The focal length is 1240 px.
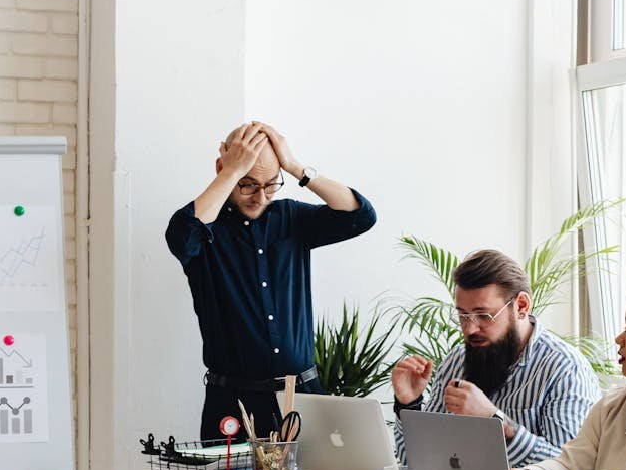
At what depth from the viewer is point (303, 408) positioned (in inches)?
129

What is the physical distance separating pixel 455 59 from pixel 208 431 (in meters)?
1.87

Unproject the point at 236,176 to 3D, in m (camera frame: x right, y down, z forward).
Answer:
(-0.23, -0.18, 3.86)

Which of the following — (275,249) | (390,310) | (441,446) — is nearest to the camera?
(441,446)

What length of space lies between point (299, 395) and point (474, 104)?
203cm

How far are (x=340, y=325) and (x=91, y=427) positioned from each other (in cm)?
100

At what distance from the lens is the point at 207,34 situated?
4.35 meters

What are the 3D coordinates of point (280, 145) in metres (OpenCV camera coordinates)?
(-0.10, -0.28, 3.91)

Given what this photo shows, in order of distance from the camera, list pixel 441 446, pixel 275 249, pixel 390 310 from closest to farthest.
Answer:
pixel 441 446 < pixel 275 249 < pixel 390 310

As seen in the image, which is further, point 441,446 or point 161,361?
point 161,361

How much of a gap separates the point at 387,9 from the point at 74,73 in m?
1.21

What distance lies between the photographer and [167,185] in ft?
14.1

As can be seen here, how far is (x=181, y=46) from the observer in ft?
14.2

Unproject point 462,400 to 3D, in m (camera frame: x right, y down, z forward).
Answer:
(0.39, 0.43, 3.23)

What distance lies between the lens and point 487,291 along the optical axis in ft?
11.3

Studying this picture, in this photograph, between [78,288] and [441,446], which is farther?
[78,288]

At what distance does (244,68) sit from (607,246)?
1584 millimetres

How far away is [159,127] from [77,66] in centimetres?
52

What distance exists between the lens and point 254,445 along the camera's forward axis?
3.16 metres

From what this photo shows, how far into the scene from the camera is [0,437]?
3829 millimetres

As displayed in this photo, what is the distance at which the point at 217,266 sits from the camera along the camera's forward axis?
393 cm

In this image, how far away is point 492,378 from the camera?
346 cm
